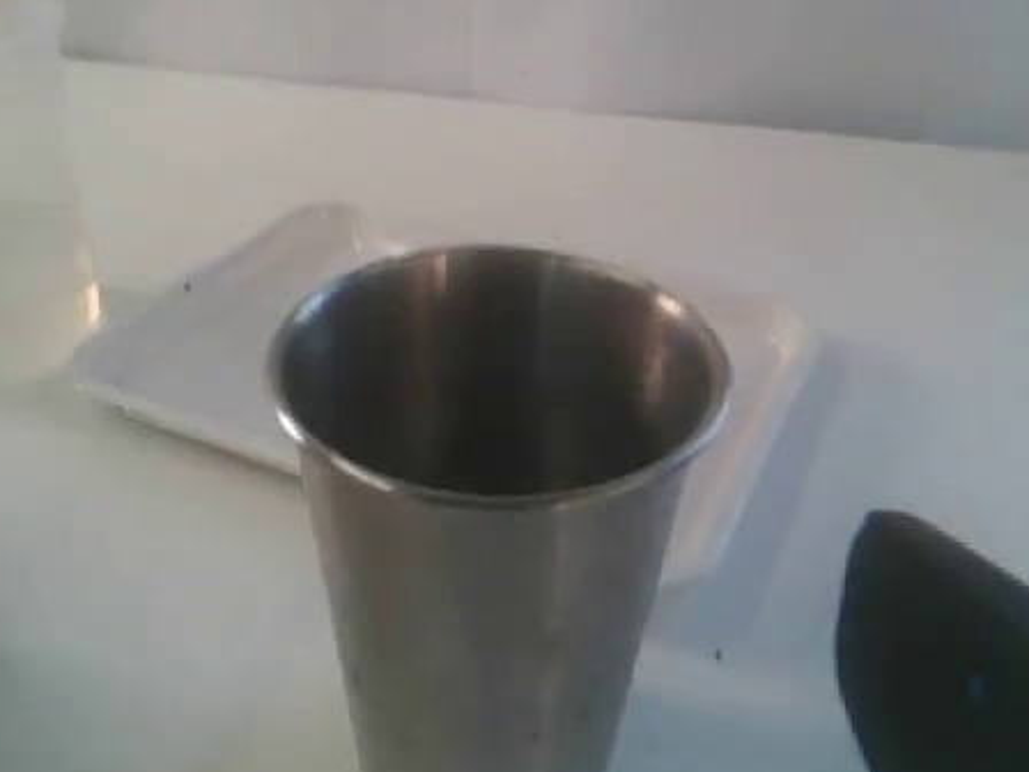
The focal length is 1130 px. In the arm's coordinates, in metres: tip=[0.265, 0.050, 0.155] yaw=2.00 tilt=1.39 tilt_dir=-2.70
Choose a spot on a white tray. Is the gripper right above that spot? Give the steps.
White tray: pixel (178, 366)
Going straight down, the gripper lands: below the image
Offset right in the image: about -0.095 m
Offset up in the image: about 0.288 m
Image right, in the arm's axes = (cos(yaw), sin(yaw)) = (cos(2.00), sin(2.00)) = (-0.416, 0.909)
Image up, in the arm's axes = (-sin(yaw), cos(yaw)) = (-0.909, -0.416)
Move = offset right * image right + offset up * image up = -0.095 * (-0.416, 0.909) + 0.288 * (-0.909, -0.416) = (-0.222, -0.206) m
New position = tip + move = (0.265, 0.050) + (-0.222, -0.206) = (0.043, -0.156) m
Length of the move = sqrt((-0.222)^2 + (-0.206)^2) = 0.303 m
Lined up (within 0.02 m)? 0.303 >= 0.02, so no
